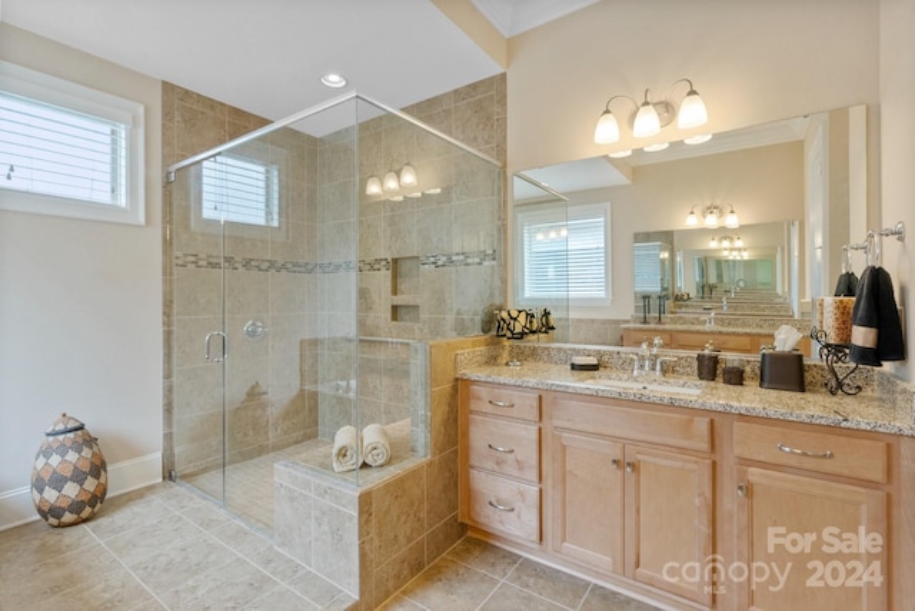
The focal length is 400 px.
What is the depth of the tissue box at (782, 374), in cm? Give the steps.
Edge pixels: (759, 371), (804, 371)
Physical size: about 18.6 cm
Size in pixels = 804 - 759 = 45 px
Depth = focal length * physical size / size in pixels = 400 * 18.6 / 45 = 165.3 cm
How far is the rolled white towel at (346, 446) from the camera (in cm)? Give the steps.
Edge pixels: (347, 424), (347, 472)
Physical size: about 21.7 cm
Size in pixels = 472 - 424 = 48 px
Depth = focal length * physical size / size in pixels = 400 * 21.7 / 48 = 180.8 cm
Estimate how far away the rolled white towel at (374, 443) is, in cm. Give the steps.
Edge pixels: (375, 423), (376, 467)
Physical size: about 20.7 cm
Size in pixels = sqrt((376 - 375)^2 + (467 - 423)^2) = 44 px
Depth = focal length * physical size / size in pixels = 400 * 20.7 / 44 = 188.2 cm
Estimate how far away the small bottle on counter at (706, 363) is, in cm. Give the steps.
Edge pixels: (709, 341), (709, 381)
Physical size: about 18.9 cm
Size in pixels = 381 - 341 = 40 px
Depth = focal length * physical size / size in pixels = 400 * 18.9 / 40 = 189.0 cm
